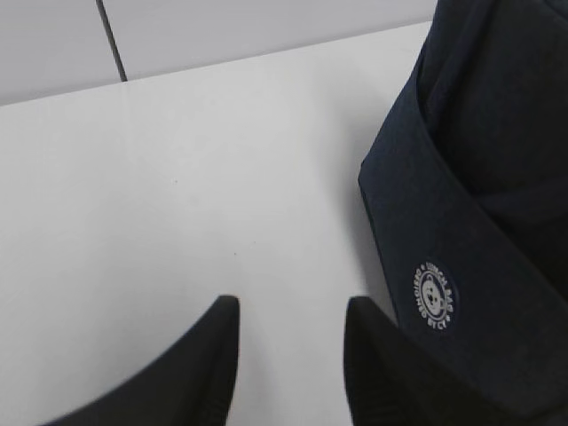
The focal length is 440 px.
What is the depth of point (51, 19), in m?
0.415
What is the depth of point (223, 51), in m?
0.512
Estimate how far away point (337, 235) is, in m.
0.344
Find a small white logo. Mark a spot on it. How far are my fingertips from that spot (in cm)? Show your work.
Where the fingertips would meet: at (293, 326), depth ≈ 12.0 cm
Small white logo: at (432, 292), depth ≈ 23.6 cm
Ahead = object depth − fingertip depth = 23.6 − 12.0 = 11.6 cm
Right of the fingertips ≈ 7.7 cm
Down from the fingertips ≈ 1.5 cm
Total distance = √(ahead² + right² + down²) = √(11.6² + 7.7² + 1.5²) = 14.0 cm
